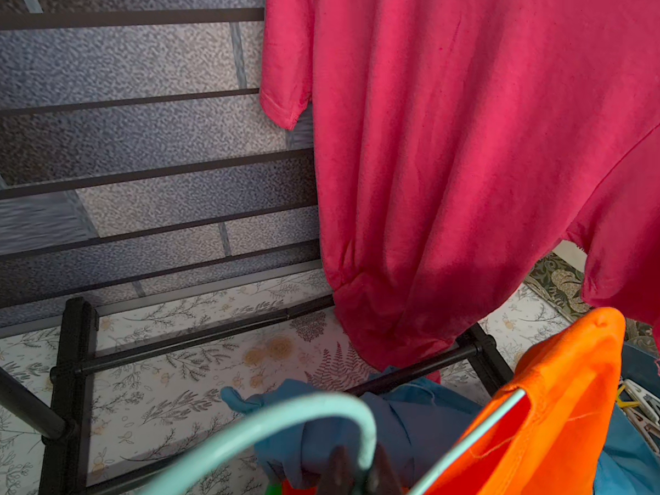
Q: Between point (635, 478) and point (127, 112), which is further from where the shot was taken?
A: point (127, 112)
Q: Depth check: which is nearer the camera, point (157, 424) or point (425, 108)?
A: point (425, 108)
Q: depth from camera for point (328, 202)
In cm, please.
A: ~50.6 cm
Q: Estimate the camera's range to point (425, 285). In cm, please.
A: ~46.2 cm
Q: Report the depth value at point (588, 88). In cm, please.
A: ~25.3 cm
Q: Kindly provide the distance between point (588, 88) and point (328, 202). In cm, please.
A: ~31.7 cm
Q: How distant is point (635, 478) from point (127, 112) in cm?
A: ~66.7 cm
